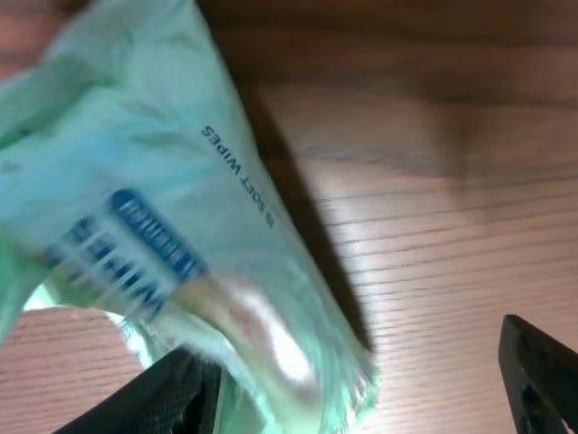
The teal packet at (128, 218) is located 6cm from the end effector's fingertips.
